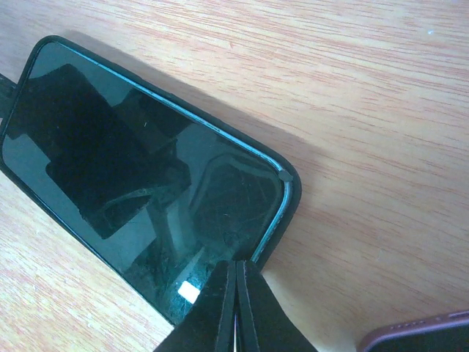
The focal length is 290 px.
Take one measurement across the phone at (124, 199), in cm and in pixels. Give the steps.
True size ~ 7.7 cm
Endpoints: (94, 253), (181, 100)
Apparent size = sqrt((181 - 94)**2 + (253 - 100)**2) = 176 px
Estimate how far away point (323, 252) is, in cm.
10.3
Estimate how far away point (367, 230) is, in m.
0.099
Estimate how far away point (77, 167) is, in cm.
13.0
